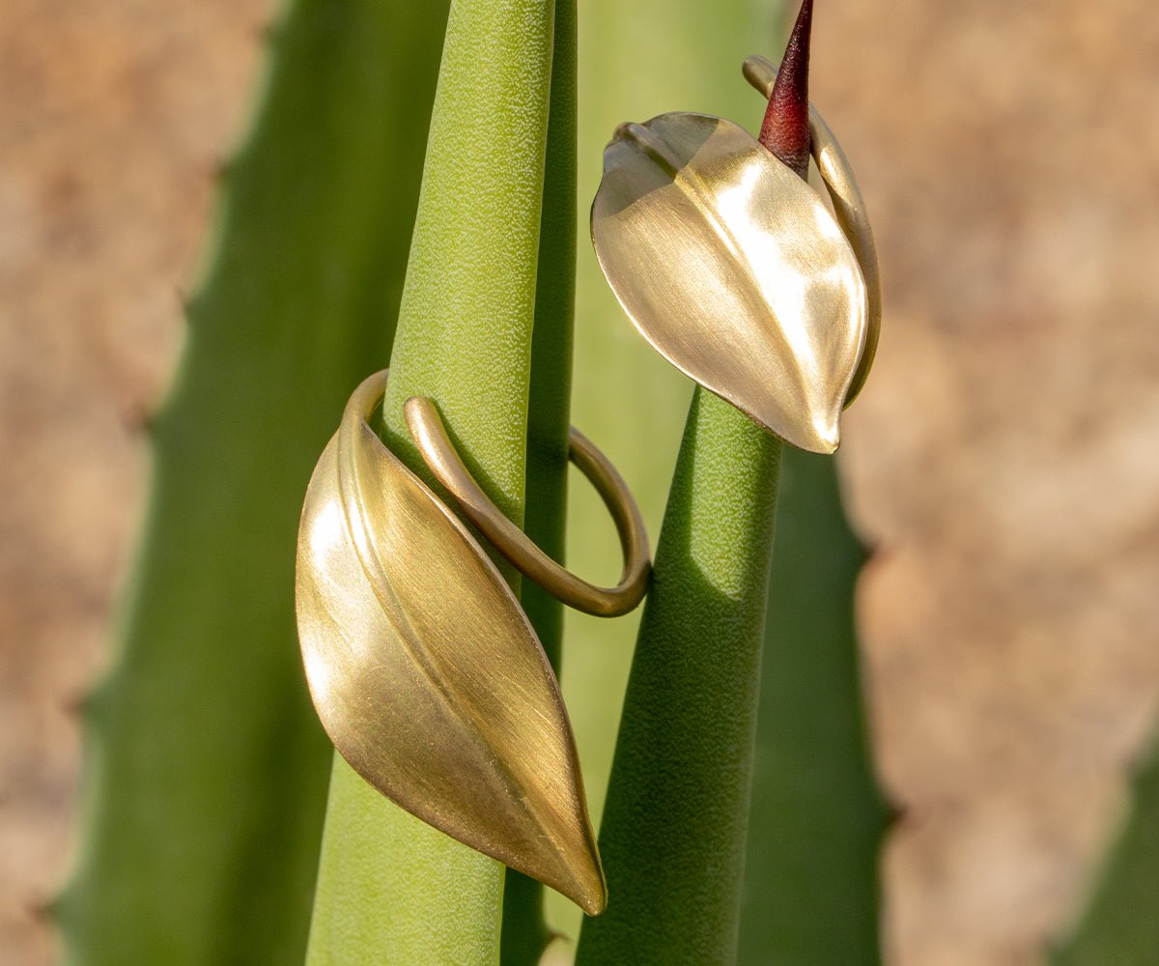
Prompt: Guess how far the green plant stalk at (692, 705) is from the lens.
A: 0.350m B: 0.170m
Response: B

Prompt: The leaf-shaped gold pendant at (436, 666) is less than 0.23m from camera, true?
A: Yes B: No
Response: A

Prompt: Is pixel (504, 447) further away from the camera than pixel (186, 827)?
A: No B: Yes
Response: A

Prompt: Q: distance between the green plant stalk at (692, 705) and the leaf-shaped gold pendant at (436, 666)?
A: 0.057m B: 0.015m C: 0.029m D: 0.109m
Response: C

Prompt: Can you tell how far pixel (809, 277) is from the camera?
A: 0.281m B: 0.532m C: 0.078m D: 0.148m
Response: D

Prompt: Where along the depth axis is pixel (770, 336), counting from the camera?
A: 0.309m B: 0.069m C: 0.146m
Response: C

